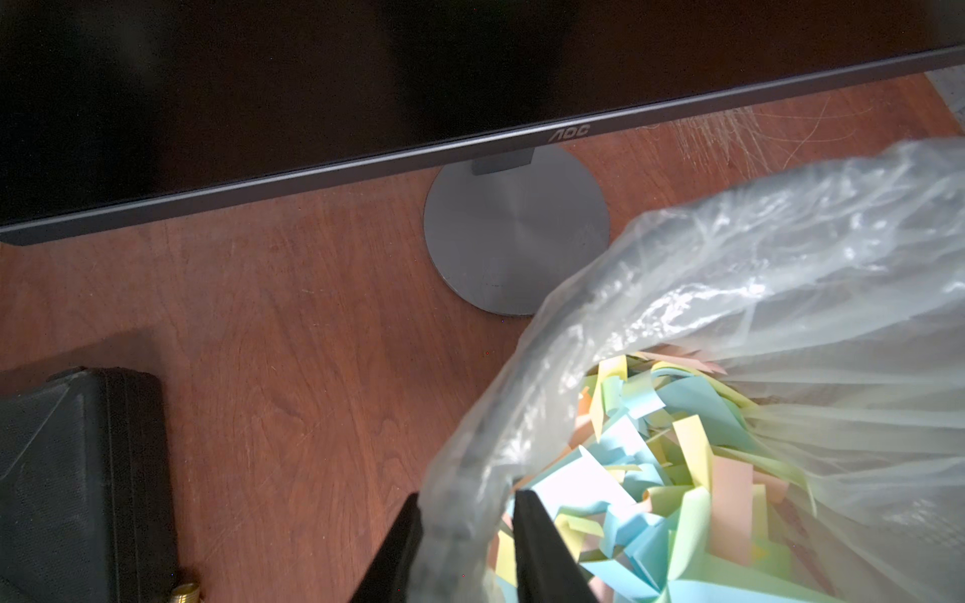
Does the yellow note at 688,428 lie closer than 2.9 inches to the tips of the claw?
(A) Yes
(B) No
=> (B)
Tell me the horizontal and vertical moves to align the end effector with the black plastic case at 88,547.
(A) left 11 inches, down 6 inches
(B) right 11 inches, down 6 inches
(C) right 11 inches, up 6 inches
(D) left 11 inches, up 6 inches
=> (A)
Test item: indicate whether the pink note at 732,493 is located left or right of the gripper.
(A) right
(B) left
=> (A)
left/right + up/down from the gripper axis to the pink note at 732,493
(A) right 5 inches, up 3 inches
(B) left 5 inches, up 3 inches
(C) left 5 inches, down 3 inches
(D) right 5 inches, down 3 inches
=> (D)
